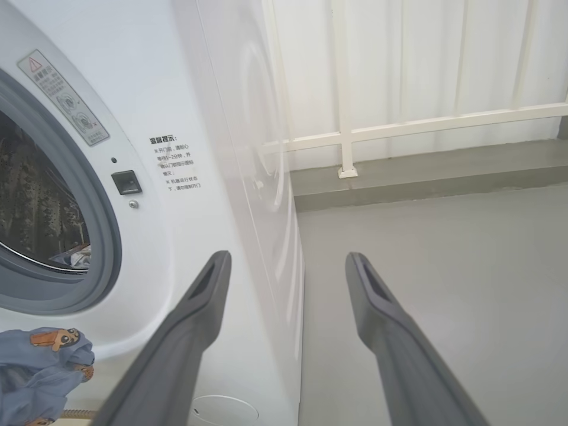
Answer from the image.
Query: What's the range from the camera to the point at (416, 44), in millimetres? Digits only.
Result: 1016
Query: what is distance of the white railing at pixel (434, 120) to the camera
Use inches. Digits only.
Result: 43.1
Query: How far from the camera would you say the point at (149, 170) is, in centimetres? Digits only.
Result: 24.3
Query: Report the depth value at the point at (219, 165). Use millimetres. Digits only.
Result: 242
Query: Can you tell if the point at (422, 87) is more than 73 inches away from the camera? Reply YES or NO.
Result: NO
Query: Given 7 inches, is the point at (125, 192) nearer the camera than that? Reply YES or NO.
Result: NO
